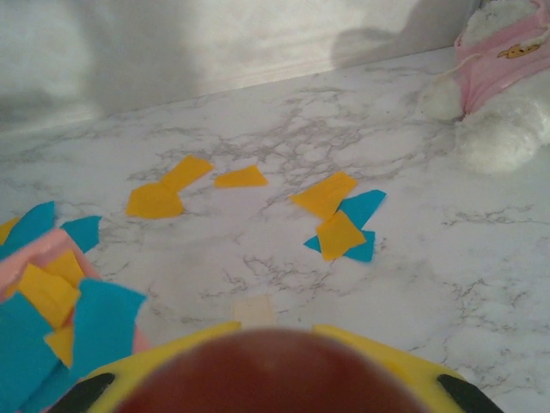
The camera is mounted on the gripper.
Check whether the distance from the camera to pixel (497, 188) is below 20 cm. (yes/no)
no
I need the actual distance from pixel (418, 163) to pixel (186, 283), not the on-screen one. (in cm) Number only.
30.0
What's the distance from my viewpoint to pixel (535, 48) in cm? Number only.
37.6
